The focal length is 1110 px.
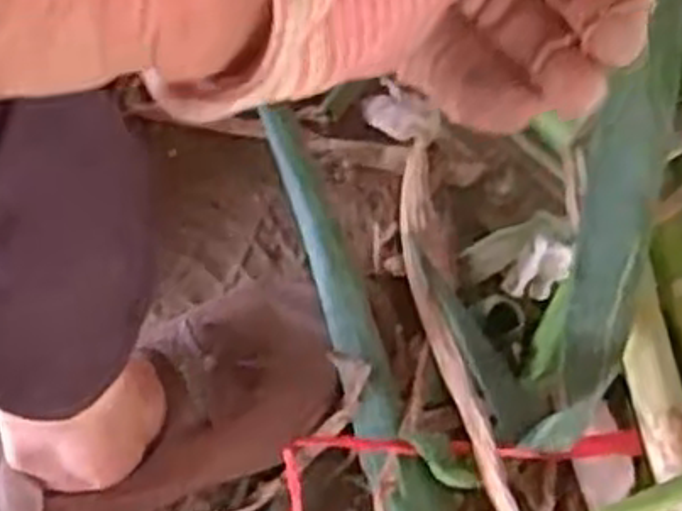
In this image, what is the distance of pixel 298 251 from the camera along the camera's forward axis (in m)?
0.69

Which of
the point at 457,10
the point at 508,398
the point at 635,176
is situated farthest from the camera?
the point at 508,398

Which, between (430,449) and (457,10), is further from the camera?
(430,449)

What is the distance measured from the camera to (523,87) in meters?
0.26

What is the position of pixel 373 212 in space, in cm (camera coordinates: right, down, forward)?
(2.0, -2.7, 68.3)

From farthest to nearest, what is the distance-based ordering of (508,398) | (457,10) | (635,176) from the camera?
1. (508,398)
2. (635,176)
3. (457,10)

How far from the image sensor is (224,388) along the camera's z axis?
603mm

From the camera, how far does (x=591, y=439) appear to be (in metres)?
0.62

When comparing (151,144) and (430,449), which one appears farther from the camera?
(151,144)

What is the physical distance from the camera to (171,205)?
2.302 feet

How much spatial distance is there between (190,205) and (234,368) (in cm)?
13.7

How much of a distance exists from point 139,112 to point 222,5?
1.616 feet

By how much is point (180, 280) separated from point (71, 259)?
30.6 centimetres

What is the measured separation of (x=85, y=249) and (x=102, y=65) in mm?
165

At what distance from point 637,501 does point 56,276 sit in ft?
1.17

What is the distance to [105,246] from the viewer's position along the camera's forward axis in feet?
1.30

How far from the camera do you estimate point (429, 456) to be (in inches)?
23.85

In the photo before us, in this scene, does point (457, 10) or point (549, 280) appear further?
point (549, 280)

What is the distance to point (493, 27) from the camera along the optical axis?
26.6cm

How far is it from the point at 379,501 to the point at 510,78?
392 millimetres

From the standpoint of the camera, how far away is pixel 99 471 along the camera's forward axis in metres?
0.57

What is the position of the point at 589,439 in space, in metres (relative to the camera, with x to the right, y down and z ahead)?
(0.138, 0.102, 0.619)

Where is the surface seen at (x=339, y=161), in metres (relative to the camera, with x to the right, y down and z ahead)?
(-0.001, -0.059, 0.690)
